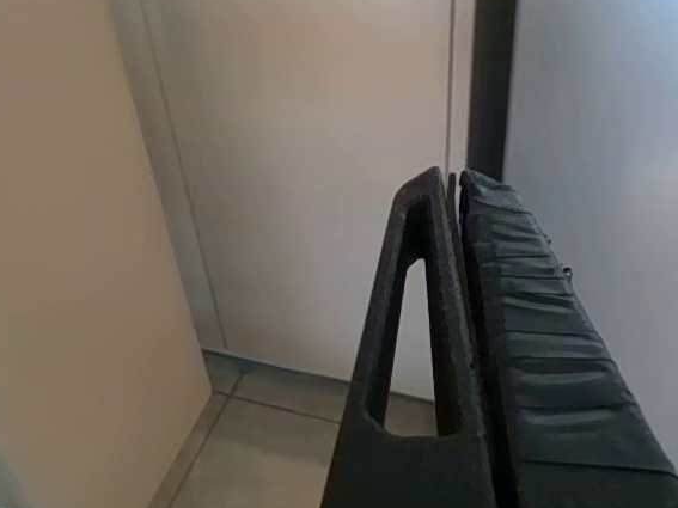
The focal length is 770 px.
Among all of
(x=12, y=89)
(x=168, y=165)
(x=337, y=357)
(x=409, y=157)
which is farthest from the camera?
(x=337, y=357)

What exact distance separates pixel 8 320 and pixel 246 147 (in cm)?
28.9

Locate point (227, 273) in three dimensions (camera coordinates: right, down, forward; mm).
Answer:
(-134, 21, 962)

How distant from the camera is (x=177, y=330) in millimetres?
921

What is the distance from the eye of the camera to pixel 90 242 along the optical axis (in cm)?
73.0

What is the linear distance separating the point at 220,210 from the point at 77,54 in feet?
0.906

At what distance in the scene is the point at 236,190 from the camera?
0.861 metres

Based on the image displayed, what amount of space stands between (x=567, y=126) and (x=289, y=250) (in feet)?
1.313

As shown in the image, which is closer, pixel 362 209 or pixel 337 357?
pixel 362 209

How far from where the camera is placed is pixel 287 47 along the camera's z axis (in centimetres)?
71.2

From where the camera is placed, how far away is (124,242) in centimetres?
78.1

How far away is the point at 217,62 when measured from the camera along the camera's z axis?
2.468 ft

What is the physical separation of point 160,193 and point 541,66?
0.499 metres

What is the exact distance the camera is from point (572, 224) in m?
0.645

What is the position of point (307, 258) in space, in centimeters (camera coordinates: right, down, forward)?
(-3.4, 0.3, 89.6)

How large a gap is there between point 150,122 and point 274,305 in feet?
0.903

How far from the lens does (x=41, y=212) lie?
0.656m

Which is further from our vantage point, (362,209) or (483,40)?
(362,209)

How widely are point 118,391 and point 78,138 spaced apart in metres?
0.286

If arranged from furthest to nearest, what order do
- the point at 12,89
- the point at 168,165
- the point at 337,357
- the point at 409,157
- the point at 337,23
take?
the point at 337,357, the point at 168,165, the point at 409,157, the point at 337,23, the point at 12,89

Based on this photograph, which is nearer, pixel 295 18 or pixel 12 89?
pixel 12 89

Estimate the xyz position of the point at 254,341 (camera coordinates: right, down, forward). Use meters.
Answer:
(-0.109, 0.113, 1.038)

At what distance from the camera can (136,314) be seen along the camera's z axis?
836 millimetres
